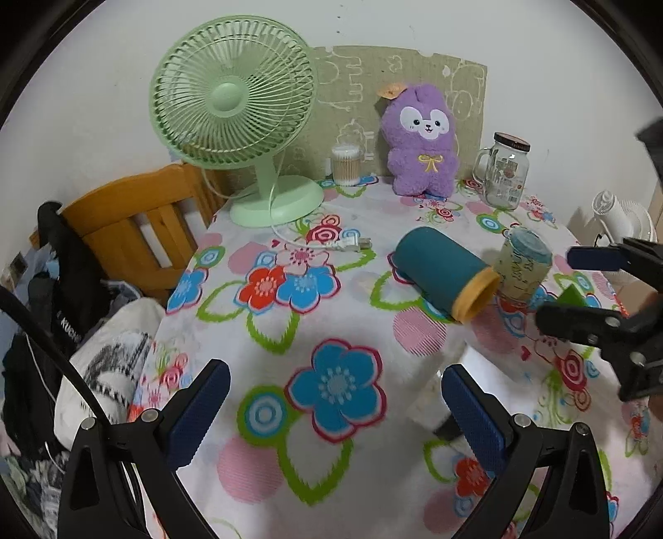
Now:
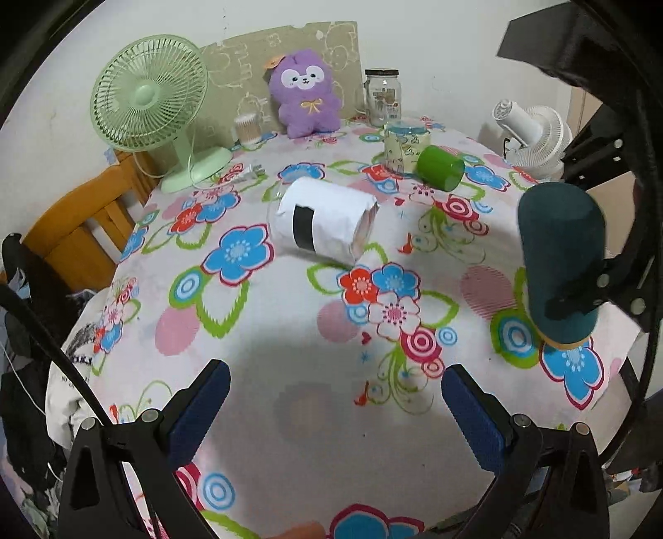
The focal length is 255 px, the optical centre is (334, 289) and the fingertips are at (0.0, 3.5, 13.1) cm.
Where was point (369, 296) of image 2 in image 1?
[479, 489]
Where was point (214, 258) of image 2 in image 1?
[304, 385]
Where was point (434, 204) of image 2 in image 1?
[554, 362]
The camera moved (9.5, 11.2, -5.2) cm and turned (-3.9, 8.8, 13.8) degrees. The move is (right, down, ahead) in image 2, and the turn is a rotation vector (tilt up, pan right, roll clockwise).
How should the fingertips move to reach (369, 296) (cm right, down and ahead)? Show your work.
Same point in image 1: (479, 489)
Lens distortion: too large to triangulate
Depth by eye ≈ 20.9 cm
Right of the camera = (x - centre x) * depth / focal length = (369 - 334) * 20.9 / 255 = 2.9 cm
Down from the camera = (y - centre y) * depth / focal length = (296 - 289) * 20.9 / 255 = 0.6 cm
From the fingertips = (right, down, depth) - fingertips = (2.9, 0.6, 20.9) - (0.0, 3.5, 13.1) = (2.9, -2.9, 7.8) cm
Between the fingers? no
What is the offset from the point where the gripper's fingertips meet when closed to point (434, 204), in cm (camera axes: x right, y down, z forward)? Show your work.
Same point in image 1: (554, 362)
Lens distortion: too large to triangulate
Depth by eye ≈ 28.0 cm
Right of the camera ≈ 12.1 cm
Down from the camera ≈ -10.3 cm
From the fingertips = (right, down, depth) - fingertips = (12.1, -10.3, 28.0) - (0.0, 3.5, 13.1) = (12.1, -13.8, 14.9) cm
Between the fingers? no
